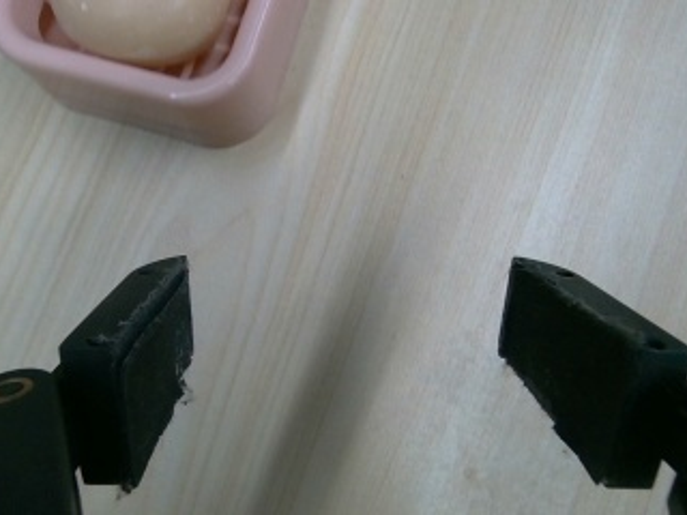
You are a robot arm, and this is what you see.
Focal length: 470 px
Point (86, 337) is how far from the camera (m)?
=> Depth: 0.065m.
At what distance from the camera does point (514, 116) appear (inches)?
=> It's 6.4in away.
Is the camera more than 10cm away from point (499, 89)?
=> yes
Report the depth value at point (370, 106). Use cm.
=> Close to 16.1cm.
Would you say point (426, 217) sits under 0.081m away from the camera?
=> no
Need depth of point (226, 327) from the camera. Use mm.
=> Maybe 153mm.
